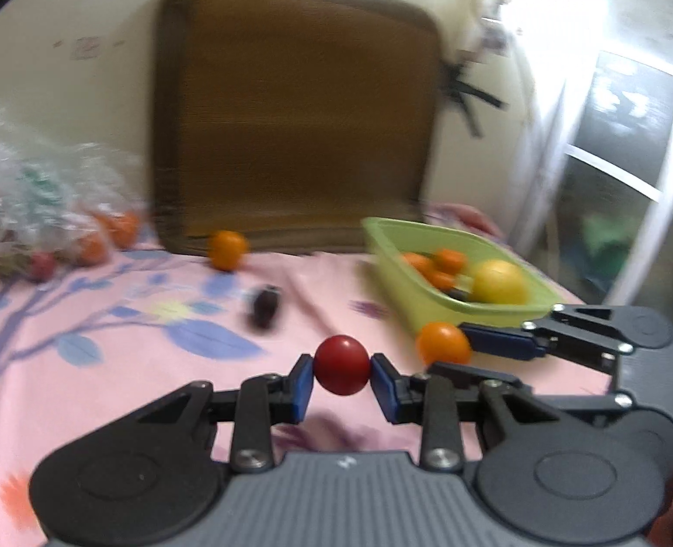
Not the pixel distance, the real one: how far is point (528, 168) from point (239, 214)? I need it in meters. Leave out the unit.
0.564
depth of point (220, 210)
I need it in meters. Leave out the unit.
0.348
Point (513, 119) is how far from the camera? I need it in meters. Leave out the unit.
0.511
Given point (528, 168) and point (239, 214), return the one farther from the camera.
point (528, 168)
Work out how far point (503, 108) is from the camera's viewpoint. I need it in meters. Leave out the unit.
0.484
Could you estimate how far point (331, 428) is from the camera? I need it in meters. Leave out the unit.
0.159
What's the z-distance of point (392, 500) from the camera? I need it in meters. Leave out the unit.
0.045
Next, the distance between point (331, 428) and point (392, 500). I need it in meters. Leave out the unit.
0.122
